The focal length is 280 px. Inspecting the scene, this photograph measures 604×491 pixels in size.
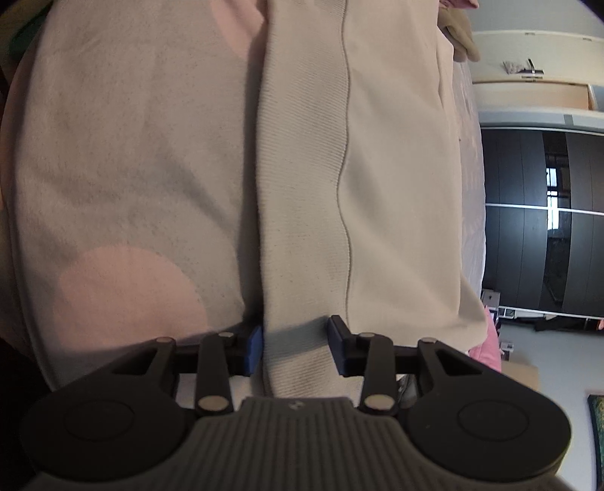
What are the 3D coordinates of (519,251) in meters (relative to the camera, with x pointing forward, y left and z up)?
(1.851, -1.850, 0.039)

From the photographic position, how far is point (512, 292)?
6.324ft

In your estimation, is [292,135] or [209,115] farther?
[292,135]

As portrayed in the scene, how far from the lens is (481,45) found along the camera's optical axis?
1.501m

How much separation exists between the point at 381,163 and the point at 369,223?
0.048 m

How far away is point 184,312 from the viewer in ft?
0.399

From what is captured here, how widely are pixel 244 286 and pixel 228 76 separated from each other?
0.110 m

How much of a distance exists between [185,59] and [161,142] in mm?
44

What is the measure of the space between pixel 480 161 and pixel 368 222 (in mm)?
1247

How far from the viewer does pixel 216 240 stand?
130 millimetres

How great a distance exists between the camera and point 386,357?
81 mm

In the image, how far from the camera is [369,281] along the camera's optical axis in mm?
198

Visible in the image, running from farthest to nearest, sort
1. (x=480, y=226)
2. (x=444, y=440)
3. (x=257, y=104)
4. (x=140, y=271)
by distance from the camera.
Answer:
(x=480, y=226)
(x=257, y=104)
(x=140, y=271)
(x=444, y=440)

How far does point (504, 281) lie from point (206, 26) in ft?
8.604

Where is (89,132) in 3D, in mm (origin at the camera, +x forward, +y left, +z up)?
(78, 81, 48)

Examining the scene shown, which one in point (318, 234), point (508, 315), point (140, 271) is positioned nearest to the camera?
point (140, 271)

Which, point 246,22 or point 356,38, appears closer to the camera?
point 246,22

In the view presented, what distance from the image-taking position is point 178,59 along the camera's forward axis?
9.8cm

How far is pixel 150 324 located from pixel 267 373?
2.52 inches

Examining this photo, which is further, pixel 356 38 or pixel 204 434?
pixel 356 38

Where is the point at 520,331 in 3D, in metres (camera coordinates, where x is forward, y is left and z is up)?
(1.849, -1.933, -0.660)

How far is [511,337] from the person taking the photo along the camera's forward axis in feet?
5.858

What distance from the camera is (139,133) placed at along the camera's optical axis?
0.094 meters
